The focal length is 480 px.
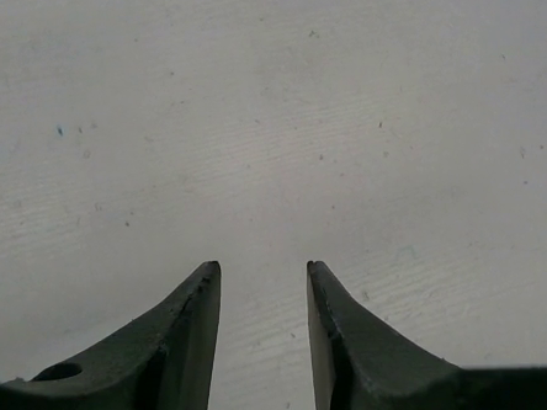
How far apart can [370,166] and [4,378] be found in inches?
9.23

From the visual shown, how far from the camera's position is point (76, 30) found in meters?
0.271

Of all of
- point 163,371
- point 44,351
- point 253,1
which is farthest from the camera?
point 253,1

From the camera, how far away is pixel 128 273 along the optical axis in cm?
27.0

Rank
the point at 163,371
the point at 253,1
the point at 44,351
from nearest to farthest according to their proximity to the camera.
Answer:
the point at 163,371 < the point at 44,351 < the point at 253,1

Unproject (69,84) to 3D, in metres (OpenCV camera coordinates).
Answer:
(-0.114, -0.068, 0.269)

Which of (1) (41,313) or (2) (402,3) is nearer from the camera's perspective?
(1) (41,313)

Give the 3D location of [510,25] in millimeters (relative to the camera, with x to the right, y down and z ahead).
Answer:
(161, -122, 314)

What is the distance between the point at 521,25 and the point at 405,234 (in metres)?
0.167

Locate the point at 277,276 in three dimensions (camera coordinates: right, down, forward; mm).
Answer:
(3, 42, 283)

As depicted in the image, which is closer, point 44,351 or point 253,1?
point 44,351

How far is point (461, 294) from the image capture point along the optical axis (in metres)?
0.301

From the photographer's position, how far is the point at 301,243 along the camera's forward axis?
286 mm

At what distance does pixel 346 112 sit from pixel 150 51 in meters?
0.122

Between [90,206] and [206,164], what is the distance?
0.222ft

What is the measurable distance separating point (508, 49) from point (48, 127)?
0.961 ft

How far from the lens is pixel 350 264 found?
11.43 inches

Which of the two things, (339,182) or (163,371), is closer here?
(163,371)

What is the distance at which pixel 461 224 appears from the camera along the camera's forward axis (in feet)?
0.993

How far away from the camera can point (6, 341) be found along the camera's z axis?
0.852ft

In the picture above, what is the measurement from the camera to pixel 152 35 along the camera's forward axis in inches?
10.92

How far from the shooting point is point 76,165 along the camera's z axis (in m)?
0.268

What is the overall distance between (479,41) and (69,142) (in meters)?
0.265
